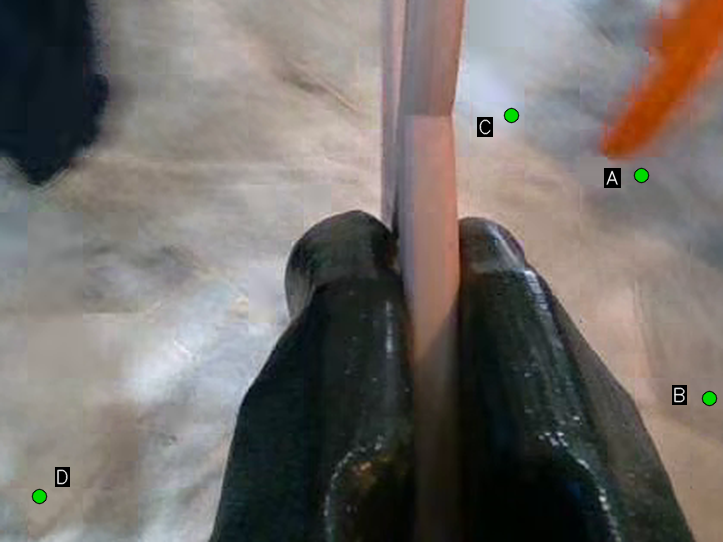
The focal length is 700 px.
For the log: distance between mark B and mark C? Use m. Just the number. 0.45
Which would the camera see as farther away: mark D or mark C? mark C
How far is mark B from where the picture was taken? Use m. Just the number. 0.87
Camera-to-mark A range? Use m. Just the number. 0.98
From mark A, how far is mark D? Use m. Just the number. 0.85
